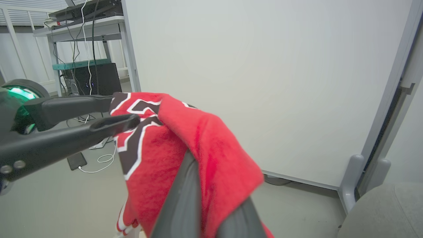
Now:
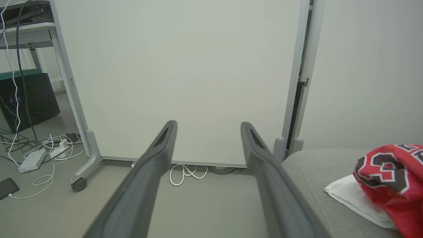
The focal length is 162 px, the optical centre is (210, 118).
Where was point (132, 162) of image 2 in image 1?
hidden
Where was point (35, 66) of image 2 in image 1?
[106, 57]
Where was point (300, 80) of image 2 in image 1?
[400, 85]
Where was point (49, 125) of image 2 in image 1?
hidden
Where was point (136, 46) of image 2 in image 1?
[198, 38]
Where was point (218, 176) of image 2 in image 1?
[269, 186]
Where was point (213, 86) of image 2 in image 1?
[278, 84]
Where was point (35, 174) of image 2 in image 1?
[100, 152]
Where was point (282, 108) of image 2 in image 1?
[368, 119]
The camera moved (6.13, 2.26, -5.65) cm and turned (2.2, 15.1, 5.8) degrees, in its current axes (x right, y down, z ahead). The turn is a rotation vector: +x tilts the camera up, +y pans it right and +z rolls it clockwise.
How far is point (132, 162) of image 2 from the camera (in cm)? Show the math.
Same point in image 1: hidden, so can't triangulate
Depth by eye ≈ 95.8 cm
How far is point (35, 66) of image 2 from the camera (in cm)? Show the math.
Same point in image 1: (106, 57)
Lens distortion: too large to triangulate
Depth by eye ≈ 172.7 cm
